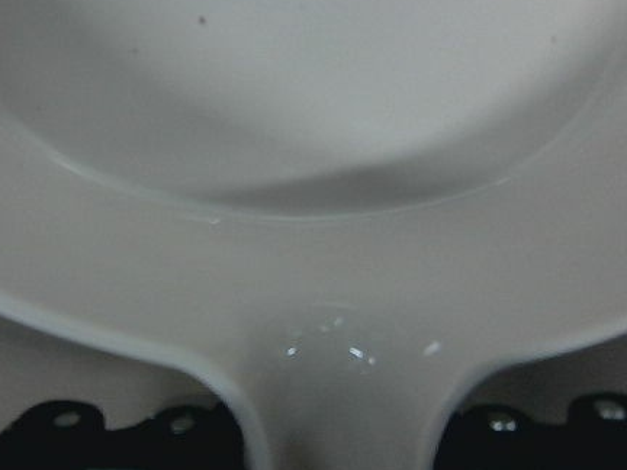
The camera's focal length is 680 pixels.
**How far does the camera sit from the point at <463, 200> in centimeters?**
16.8

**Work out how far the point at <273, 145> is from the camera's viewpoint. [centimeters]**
16.2

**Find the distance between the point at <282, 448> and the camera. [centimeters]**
11.3

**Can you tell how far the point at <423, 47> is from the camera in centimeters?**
16.3

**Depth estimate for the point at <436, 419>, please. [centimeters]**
10.8

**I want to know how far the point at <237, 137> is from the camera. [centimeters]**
16.0

